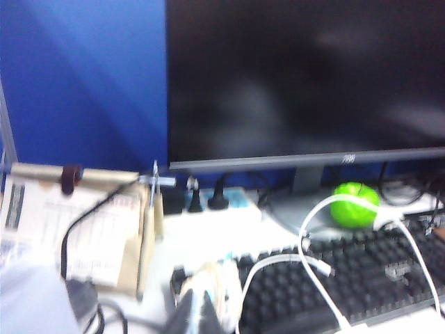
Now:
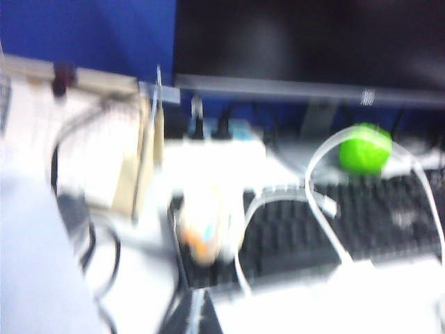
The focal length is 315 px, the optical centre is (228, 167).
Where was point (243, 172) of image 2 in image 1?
[241, 236]
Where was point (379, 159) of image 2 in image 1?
[368, 212]
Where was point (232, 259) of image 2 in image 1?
[233, 331]
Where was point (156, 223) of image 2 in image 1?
[160, 299]
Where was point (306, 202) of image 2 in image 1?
[301, 262]
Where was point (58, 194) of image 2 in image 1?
[68, 279]
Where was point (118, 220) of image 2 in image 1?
[124, 298]
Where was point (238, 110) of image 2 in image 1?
[232, 176]
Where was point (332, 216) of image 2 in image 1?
[327, 274]
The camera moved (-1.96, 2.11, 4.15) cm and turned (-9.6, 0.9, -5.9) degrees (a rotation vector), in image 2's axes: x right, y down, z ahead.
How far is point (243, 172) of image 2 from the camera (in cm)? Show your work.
Same point in image 1: (241, 236)
Lens distortion: small
Corrected for the turn = (241, 236) rotated by (9.6, -0.9, 5.9) degrees = (231, 183)
Parallax in x = 231 - 243 = -12 px
Pixels from centre = 231 - 228 = 3 px
Depth = (focal length * move right - pixels from centre * move ahead) / parallax = (315 * (-1.96) - 3 * 4.15) / (-12) = (-617.4 - 12.45) / (-12) = -629.85 / (-12) = 52.5 cm
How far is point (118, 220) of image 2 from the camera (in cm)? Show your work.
Same point in image 1: (124, 298)
Lens distortion: small
Corrected for the turn = (124, 298) rotated by (9.6, -0.9, 5.9) degrees = (114, 229)
Parallax in y = 229 - 220 = 9 px, too small to triangulate
Depth by eye ≈ 38.8 cm
